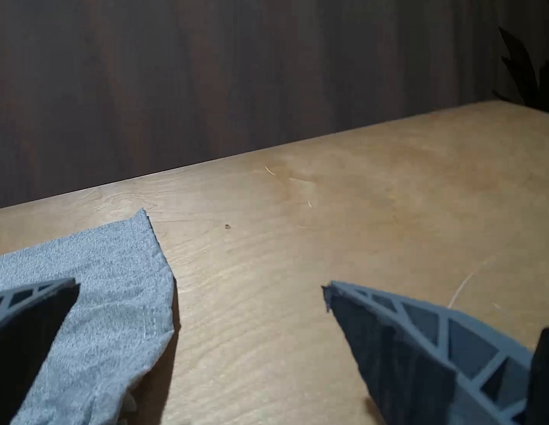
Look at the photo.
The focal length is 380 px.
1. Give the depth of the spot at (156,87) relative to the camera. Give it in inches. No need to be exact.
35 inches.
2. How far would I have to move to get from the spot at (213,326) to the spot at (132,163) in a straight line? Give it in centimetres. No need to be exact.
85 centimetres.
